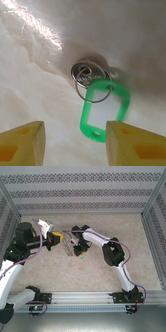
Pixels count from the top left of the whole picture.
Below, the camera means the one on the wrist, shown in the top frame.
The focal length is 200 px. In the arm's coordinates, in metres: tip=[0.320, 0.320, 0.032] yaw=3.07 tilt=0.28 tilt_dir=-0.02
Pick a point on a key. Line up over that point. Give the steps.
Key: pixel (104, 109)
Going straight down, the gripper lands at: (86, 99)
Error right in the image: about 0.010 m
Error up in the image: about -0.005 m
Image right, in the arm's axes = (cos(yaw), sin(yaw)) = (cos(3.07), sin(3.07)) = (-0.997, 0.072)
Image up, in the arm's axes = (-sin(yaw), cos(yaw)) = (-0.072, -0.997)
Move = error right * image right + error up * image up = 0.010 * (-0.997, 0.072) + (-0.005) * (-0.072, -0.997) = (-0.010, 0.006) m
Target = tip + move = (0.320, 0.320) + (-0.010, 0.006) = (0.310, 0.326) m
Length of the move = sqrt((-0.010)^2 + 0.006^2) = 0.012 m
Lined up before moving (within 0.02 m)? 0.012 < 0.02, so yes
